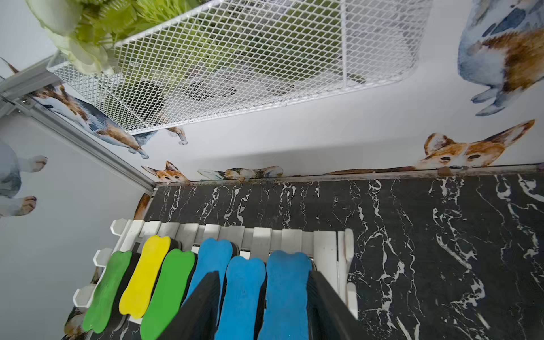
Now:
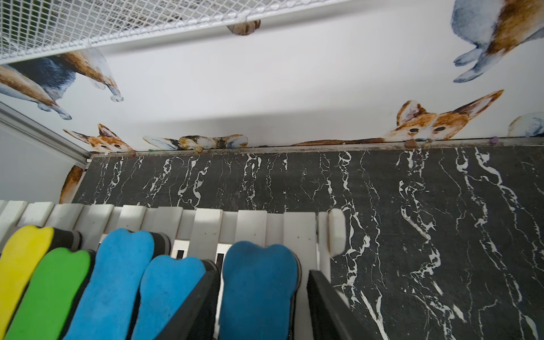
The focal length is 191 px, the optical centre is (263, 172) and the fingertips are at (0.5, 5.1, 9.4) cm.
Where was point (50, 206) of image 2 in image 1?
[159, 224]
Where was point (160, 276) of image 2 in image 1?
[237, 268]
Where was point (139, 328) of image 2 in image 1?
[227, 297]
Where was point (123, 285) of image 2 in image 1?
[216, 272]
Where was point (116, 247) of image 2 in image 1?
[210, 249]
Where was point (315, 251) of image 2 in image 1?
[335, 259]
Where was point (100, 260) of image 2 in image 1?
[200, 257]
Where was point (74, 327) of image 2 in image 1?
[190, 294]
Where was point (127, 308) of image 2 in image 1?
[219, 285]
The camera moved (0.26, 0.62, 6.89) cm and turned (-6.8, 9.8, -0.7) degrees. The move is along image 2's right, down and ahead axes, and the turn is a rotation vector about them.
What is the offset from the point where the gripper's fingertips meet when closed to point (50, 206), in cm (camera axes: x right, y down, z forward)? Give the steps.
In image 1: (159, 224)
Lens distortion: small
Without the rotation = (159, 224) rotated by (6.8, -9.8, 0.7) degrees = (115, 203)
Parallax in x = 115 − 50 = 65 px
Pixels from centre = 115 − 263 = -148 px
Depth = (focal length × move right − pixels from centre × move ahead) / parallax = (191 × 0.26 − (-148) × 6.89) / 65 = (49.66 − (-1019.72)) / 65 = 1069.38 / 65 = 16.5 cm
Right of the camera ≈ -18.5 cm
Down from the camera ≈ 2.8 cm
From the fingertips = (right, down, depth) − fingertips = (-18.5, 2.8, 16.5) − (0.5, 5.1, 9.4) = (-19.0, -2.3, 7.1) cm
Between the fingers? no
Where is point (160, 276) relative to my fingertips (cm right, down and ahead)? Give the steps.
In image 1: (237, 268)
Lens distortion: small
Without the rotation = (237, 268) rotated by (6.8, -9.8, 0.7) degrees = (204, 244)
Parallax in x = 204 − 160 = 44 px
Pixels from centre = 204 − 263 = -59 px
Depth = (focal length × move right − pixels from centre × move ahead) / parallax = (191 × 0.26 − (-59) × 6.89) / 44 = (49.66 − (-406.51)) / 44 = 456.17 / 44 = 10.4 cm
Right of the camera ≈ -5.6 cm
Down from the camera ≈ 5.3 cm
From the fingertips = (right, down, depth) − fingertips = (-5.6, 5.3, 10.4) − (0.5, 5.1, 9.4) = (-6.1, 0.2, 1.0) cm
Between the fingers? no
